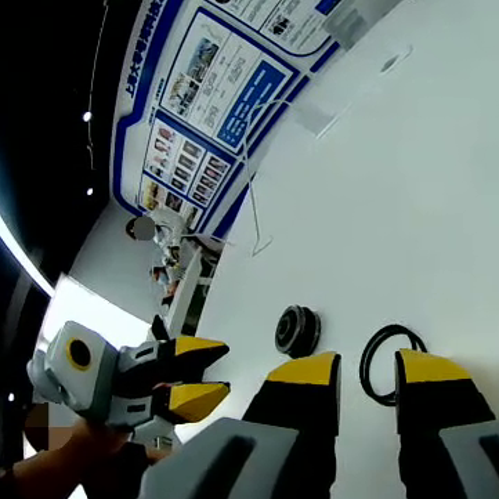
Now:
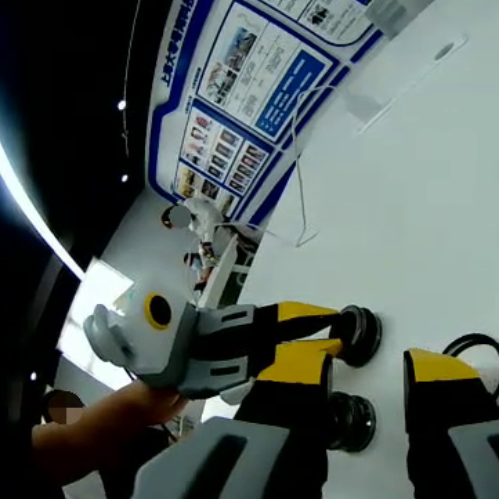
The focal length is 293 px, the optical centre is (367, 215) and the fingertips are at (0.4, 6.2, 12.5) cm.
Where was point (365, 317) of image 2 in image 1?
[304, 315]
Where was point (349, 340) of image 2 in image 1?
[290, 337]
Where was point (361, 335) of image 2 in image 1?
[300, 331]
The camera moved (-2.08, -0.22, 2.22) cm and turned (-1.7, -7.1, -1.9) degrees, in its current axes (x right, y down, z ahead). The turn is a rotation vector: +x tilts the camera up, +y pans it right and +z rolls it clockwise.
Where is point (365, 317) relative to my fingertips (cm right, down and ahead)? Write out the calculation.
Same point in image 1: (304, 315)
Lens distortion: too large to triangulate
Estimated depth: about 19.1 cm
Right of the camera: about -0.2 cm
Down from the camera: about 7.0 cm
From the fingertips = (right, down, depth) - fingertips = (-0.2, 7.0, 19.1) - (0.4, 6.2, 12.5) = (-0.6, 0.8, 6.6) cm
Between the fingers? no
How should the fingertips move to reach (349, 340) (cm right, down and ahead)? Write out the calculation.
Same point in image 1: (290, 337)
Lens distortion: too large to triangulate
Estimated depth: about 18.6 cm
Right of the camera: about -1.3 cm
Down from the camera: about 8.5 cm
From the fingertips = (right, down, depth) - fingertips = (-1.3, 8.5, 18.6) - (0.4, 6.2, 12.5) = (-1.7, 2.3, 6.1) cm
Between the fingers? no
